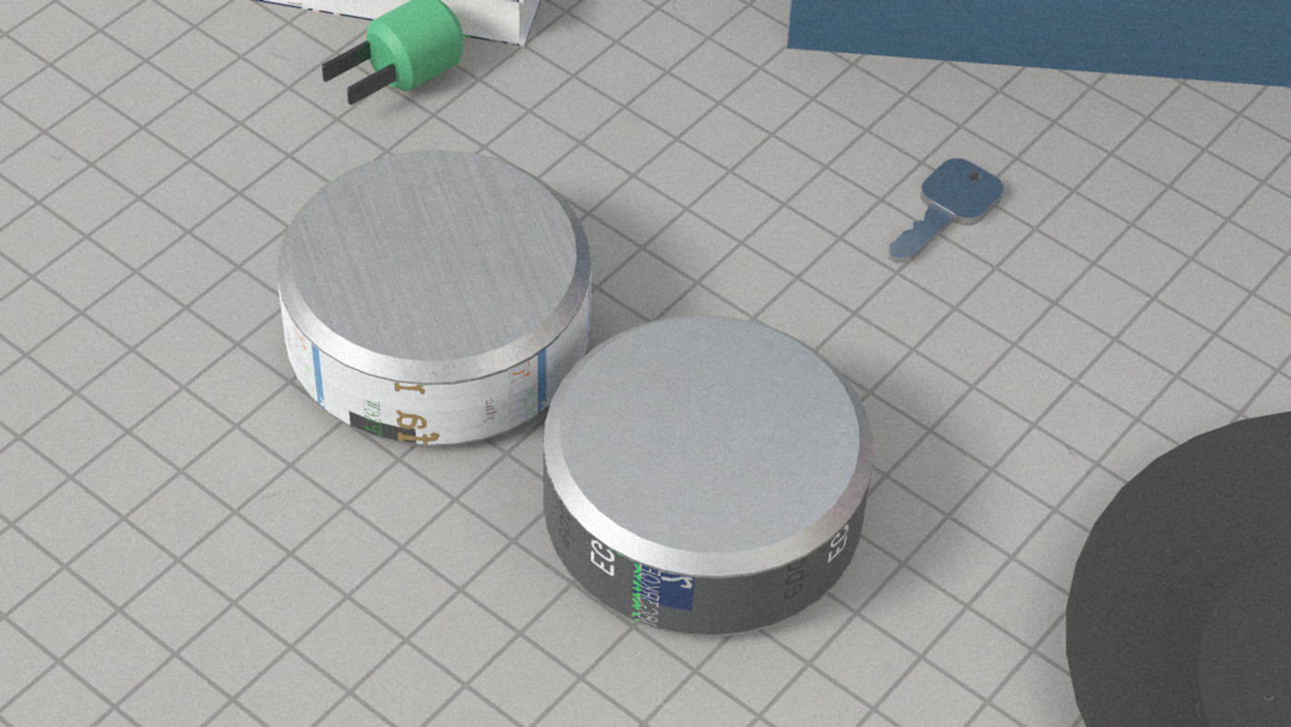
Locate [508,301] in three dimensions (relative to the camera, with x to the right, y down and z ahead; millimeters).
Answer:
(-36, -17, 665)

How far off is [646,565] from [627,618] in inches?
1.06

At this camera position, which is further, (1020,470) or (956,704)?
(1020,470)

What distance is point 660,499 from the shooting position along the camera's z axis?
62.5 cm

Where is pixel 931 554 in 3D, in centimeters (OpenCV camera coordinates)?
(7.6, 5.1, 66.0)

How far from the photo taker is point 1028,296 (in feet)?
2.36

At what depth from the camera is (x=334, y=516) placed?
0.66 metres

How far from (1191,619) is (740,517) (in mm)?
122

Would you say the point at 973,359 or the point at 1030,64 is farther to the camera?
the point at 1030,64

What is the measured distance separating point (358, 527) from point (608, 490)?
75 millimetres

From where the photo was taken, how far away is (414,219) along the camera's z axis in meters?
0.68

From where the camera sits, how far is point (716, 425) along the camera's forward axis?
641mm

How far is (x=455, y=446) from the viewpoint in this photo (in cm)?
67.8

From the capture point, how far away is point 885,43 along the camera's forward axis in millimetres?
778

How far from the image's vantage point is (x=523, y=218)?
68.5 centimetres

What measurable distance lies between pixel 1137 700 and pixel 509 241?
20.6 centimetres

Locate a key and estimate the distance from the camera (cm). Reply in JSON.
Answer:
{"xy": [949, 205], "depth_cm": 73.7}

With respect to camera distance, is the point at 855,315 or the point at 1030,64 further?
the point at 1030,64
